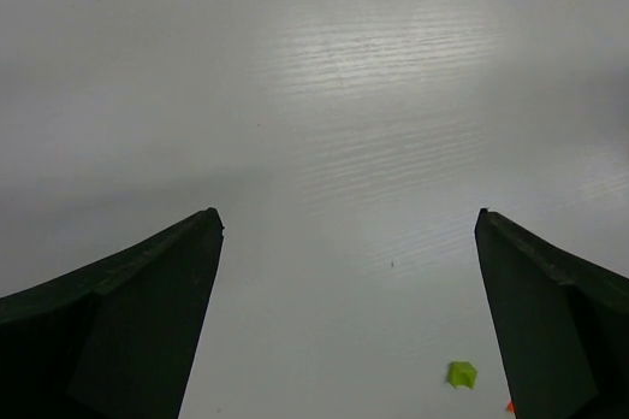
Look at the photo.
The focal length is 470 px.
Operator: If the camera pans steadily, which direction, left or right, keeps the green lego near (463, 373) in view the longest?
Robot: right
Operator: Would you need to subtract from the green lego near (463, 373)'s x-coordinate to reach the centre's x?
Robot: yes
